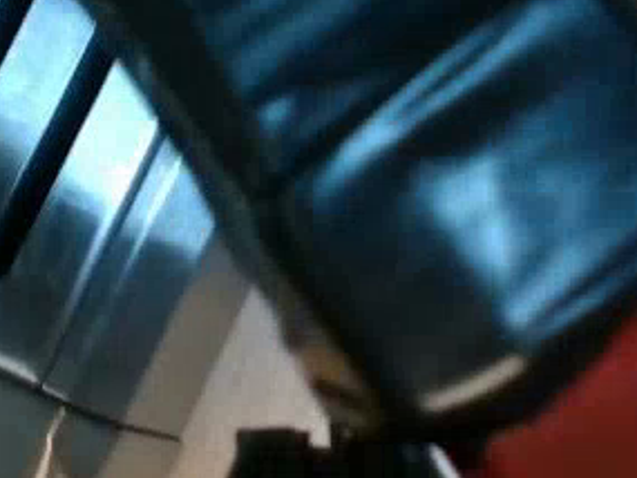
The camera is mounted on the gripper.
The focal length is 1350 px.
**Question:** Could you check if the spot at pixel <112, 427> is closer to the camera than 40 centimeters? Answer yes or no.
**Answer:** Yes.

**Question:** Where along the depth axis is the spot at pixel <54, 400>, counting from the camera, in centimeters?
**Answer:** 20.6 centimeters.

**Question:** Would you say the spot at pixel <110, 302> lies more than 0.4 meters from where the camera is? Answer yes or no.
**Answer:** No.

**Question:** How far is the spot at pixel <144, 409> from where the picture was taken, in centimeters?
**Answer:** 22.2 centimeters.

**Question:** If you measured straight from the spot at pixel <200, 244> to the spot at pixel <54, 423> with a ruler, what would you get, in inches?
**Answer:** 1.4 inches.

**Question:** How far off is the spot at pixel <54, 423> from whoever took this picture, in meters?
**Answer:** 0.206 meters.

